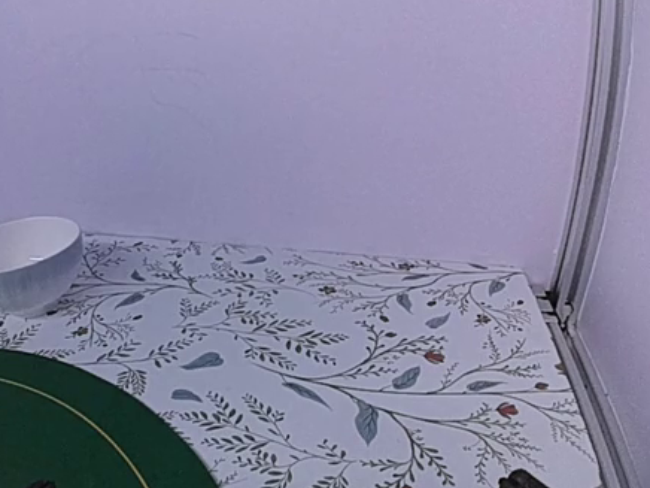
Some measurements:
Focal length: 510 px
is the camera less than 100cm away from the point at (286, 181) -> Yep.
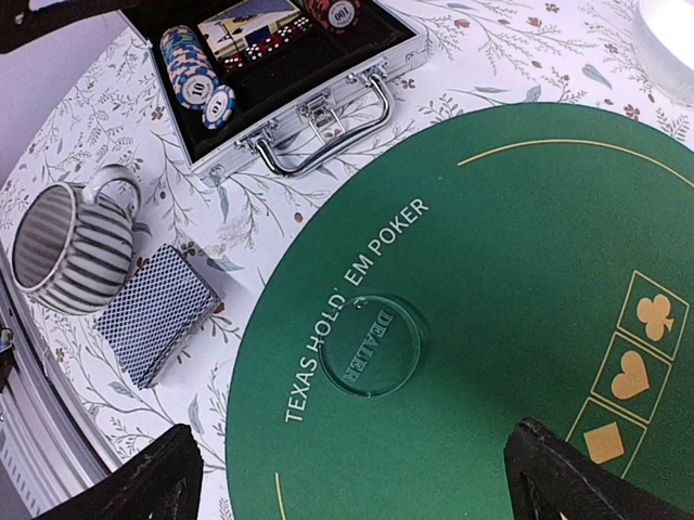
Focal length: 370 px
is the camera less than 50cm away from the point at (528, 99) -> Yep.
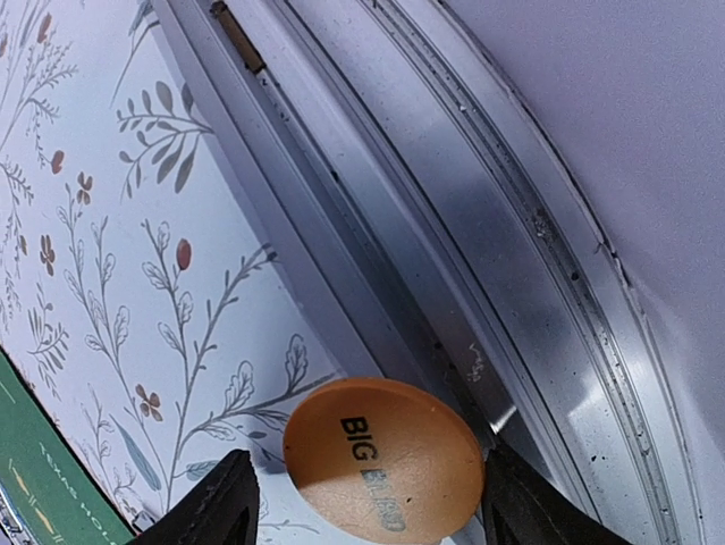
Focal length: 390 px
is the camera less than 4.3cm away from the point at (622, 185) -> Nope.
